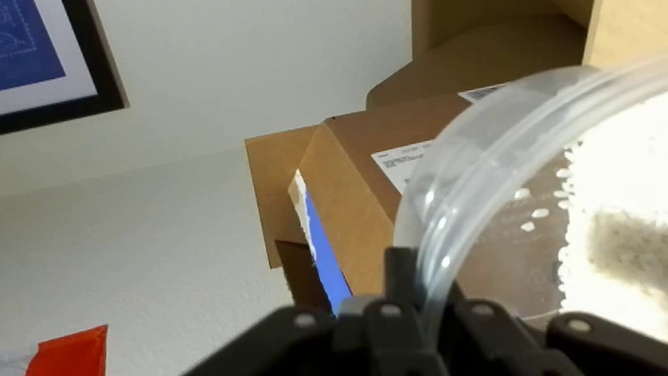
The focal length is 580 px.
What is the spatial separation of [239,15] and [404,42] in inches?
15.60

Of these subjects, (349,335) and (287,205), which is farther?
(287,205)

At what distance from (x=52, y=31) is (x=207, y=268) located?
0.58 meters

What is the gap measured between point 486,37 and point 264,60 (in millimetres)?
475

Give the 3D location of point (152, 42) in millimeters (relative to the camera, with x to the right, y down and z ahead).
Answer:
(-386, -308, 1239)

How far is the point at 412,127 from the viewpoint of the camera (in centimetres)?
66.7

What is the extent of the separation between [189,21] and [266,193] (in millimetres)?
616

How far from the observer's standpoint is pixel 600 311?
0.21 meters

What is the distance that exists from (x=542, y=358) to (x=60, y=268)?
1143 millimetres

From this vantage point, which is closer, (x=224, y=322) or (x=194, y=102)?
(x=224, y=322)

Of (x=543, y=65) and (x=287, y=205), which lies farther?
(x=543, y=65)

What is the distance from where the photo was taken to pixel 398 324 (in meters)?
0.12

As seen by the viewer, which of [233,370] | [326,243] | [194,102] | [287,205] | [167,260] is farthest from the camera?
[194,102]

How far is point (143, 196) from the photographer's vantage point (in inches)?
49.86

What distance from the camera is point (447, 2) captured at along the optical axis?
4.109 feet

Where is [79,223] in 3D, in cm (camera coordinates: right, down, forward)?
(-53.8, 7.5, 120.2)

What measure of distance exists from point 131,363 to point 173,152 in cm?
59.3

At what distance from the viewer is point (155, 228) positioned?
1.17m

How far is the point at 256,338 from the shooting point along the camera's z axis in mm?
113

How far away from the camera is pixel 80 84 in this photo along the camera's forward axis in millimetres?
1233

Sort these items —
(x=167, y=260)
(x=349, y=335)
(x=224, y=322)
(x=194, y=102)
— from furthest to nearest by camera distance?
(x=194, y=102) > (x=167, y=260) > (x=224, y=322) > (x=349, y=335)

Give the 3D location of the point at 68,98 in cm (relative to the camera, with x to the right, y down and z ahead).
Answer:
(-57.0, -19.2, 123.8)

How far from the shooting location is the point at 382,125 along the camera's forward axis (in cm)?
68.1
